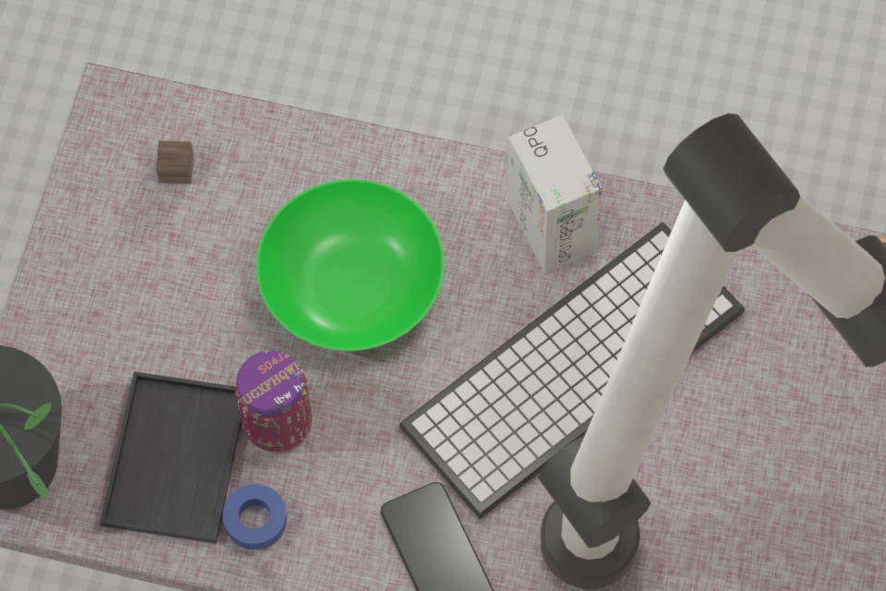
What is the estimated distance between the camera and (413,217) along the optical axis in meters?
3.058

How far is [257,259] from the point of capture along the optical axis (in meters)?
3.026

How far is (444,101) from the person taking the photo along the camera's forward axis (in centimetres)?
384.6

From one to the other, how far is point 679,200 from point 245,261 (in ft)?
1.523

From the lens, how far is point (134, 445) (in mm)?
2998

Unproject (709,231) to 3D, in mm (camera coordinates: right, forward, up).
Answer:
(214, 2346, 52)

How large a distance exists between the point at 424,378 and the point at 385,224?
17.3 centimetres

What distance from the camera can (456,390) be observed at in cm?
300.2

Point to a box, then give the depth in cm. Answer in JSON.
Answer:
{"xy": [554, 193], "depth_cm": 294.0}

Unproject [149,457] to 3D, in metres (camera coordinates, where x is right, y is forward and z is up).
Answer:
(-0.300, 2.992, -0.166)

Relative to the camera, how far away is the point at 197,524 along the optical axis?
2.962 meters

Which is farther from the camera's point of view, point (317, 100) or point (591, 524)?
point (317, 100)

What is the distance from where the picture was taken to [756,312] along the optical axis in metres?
3.050

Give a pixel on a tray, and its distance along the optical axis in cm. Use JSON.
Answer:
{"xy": [173, 458], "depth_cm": 299.1}

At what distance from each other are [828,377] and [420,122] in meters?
0.972

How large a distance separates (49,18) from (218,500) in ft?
3.730

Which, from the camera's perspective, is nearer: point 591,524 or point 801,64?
point 591,524

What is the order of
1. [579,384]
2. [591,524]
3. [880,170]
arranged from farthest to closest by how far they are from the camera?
[880,170]
[579,384]
[591,524]

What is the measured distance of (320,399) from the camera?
3.018m
